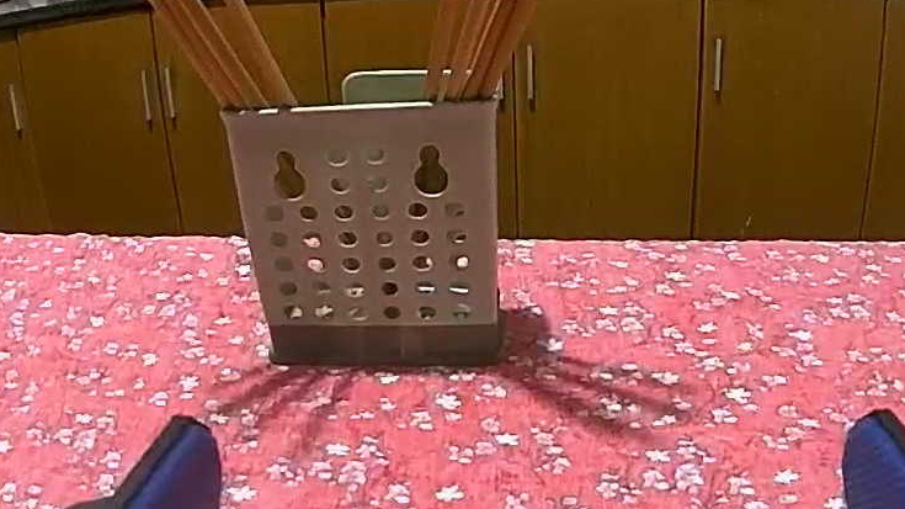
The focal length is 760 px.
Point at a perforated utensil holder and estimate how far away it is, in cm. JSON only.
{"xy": [368, 207], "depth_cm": 36.0}
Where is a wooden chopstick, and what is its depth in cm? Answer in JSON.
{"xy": [451, 24], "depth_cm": 31.1}
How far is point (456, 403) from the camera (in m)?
0.364
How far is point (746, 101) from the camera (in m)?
1.530
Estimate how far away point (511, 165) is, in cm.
156.5
